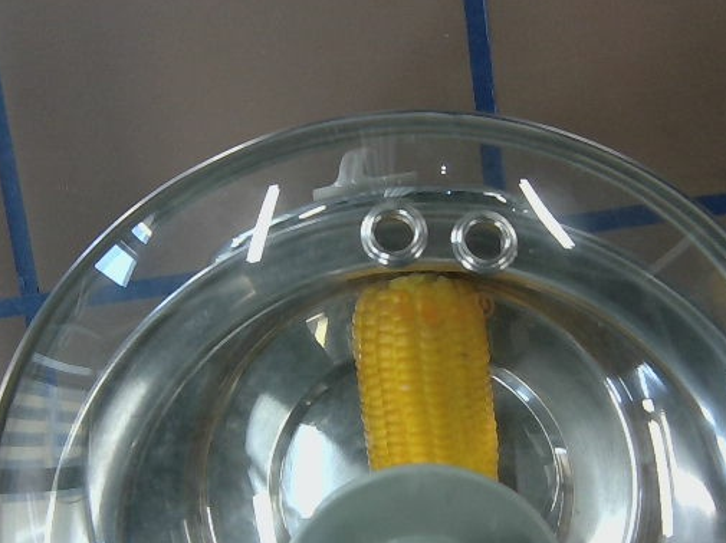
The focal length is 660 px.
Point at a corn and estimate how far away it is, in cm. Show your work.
Location: (417, 323)
Opposite edges: (359, 385), (489, 373)
Span in the image = √((489 - 359)² + (385 - 373)²) = 131 px
Actual span ≈ 4.9 cm
Depth = focal length · actual span / span in the image = 660 · 4.9 / 131 = 24.7 cm
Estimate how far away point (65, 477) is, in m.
0.201
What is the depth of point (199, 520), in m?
0.257
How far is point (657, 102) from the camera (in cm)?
30.9
